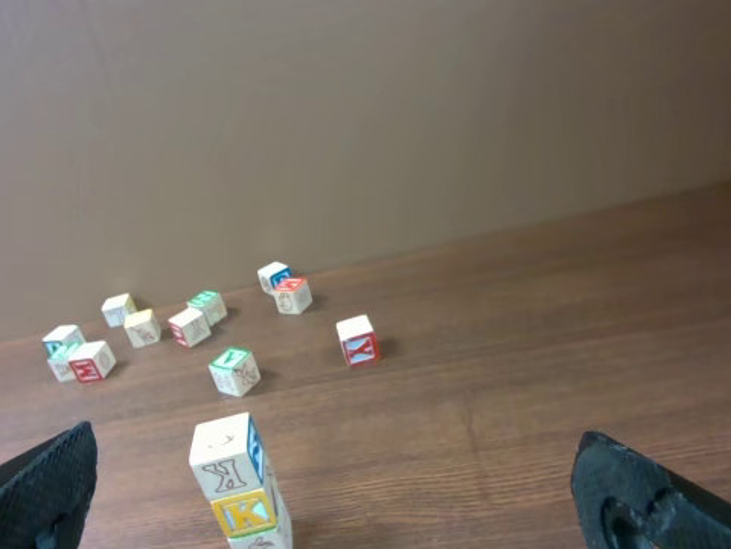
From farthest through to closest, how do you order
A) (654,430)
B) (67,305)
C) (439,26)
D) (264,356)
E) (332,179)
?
(67,305), (332,179), (439,26), (264,356), (654,430)

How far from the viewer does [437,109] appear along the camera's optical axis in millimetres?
568

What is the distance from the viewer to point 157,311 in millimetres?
636

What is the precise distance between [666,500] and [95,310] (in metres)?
0.707

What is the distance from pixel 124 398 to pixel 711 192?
70.5cm

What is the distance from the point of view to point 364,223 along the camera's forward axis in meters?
0.623

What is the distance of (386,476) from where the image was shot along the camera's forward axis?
12.89 inches

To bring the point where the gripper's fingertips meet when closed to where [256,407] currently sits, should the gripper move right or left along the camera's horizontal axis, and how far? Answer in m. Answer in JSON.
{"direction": "left", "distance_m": 0.088}

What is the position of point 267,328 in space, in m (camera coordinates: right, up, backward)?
(-0.108, -0.059, -0.534)

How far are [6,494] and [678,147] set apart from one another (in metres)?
0.714

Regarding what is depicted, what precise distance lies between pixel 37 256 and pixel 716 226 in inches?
31.30

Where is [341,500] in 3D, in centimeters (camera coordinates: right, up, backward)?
(-1.6, -14.5, -31.6)

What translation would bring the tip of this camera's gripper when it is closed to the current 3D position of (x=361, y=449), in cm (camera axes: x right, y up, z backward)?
(0.3, -9.0, -25.8)

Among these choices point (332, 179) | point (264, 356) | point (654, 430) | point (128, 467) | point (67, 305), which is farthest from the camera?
point (67, 305)

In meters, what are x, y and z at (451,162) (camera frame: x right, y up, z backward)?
(0.102, 0.134, -0.598)

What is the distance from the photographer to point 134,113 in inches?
21.31

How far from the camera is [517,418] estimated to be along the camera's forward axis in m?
0.351

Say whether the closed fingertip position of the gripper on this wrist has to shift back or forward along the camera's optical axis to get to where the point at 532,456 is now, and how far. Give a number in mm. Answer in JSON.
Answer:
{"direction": "forward", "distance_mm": 225}

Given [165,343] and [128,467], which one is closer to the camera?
[128,467]

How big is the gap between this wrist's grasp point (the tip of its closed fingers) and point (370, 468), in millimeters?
260

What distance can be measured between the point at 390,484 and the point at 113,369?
0.355 meters

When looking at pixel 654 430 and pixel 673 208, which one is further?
pixel 673 208

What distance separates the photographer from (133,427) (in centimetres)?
42.4

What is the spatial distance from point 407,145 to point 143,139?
30.6cm

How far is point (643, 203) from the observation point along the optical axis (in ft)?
2.055

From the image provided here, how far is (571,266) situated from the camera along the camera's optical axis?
52.6cm
